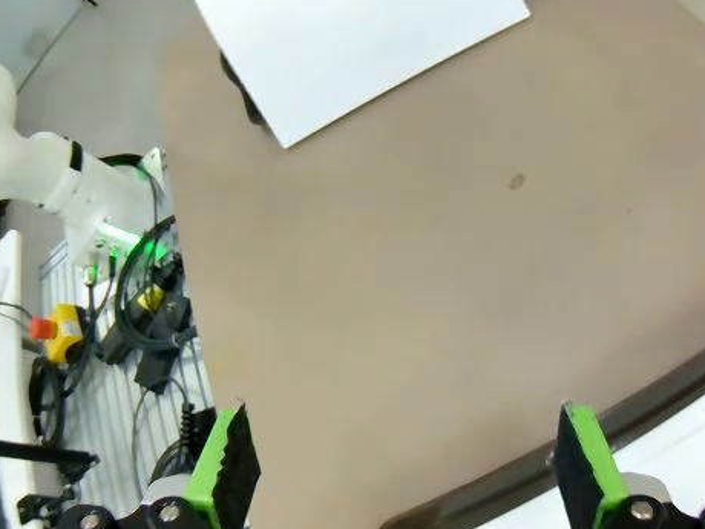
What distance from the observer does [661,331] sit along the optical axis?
350 millimetres

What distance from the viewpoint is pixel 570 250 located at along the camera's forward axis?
0.405 m

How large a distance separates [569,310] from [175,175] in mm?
516

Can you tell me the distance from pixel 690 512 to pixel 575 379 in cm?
13.0

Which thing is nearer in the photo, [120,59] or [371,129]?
[371,129]

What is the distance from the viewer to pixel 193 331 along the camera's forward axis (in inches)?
29.13

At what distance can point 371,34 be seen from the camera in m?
0.531

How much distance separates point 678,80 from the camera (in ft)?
1.315

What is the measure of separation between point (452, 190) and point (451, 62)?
0.150m

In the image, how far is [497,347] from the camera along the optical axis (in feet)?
1.348

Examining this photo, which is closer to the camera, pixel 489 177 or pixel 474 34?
pixel 489 177

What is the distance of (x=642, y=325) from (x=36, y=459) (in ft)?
2.316

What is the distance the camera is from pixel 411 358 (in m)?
0.444

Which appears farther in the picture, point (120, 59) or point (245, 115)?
point (120, 59)

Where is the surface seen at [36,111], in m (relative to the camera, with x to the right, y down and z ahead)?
(-2.309, -1.080, 3.438)

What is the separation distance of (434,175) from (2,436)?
92.7 cm

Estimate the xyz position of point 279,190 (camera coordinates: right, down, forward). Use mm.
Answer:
(-78, -78, 585)

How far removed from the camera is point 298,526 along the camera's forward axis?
441 millimetres

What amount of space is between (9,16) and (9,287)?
3789 millimetres

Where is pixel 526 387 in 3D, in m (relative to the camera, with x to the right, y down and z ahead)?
(0.128, 0.092, 0.389)

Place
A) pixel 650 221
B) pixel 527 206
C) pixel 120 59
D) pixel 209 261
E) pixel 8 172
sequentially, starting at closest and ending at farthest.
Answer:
pixel 650 221
pixel 527 206
pixel 209 261
pixel 8 172
pixel 120 59

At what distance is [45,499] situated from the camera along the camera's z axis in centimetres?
77.3

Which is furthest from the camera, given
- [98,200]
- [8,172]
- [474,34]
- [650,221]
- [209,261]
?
[98,200]
